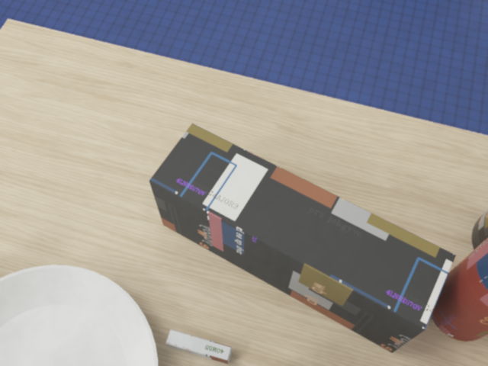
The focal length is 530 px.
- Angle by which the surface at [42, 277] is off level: 42°
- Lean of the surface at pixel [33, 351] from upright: 90°
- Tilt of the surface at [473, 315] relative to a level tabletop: 90°
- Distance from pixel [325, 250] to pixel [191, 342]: 13.0 centimetres
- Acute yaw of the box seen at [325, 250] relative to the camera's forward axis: 61°
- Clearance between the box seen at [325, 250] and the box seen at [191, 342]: 6.2 centimetres
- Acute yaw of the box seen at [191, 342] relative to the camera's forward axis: 75°
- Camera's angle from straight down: 28°
